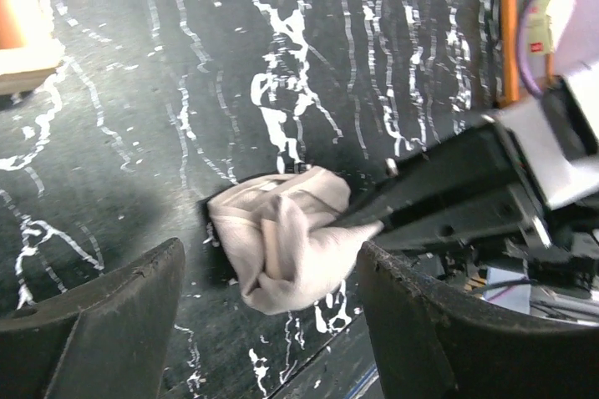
approach-axis distance from the jaw tips to the cloth at (286, 242)	1.1in
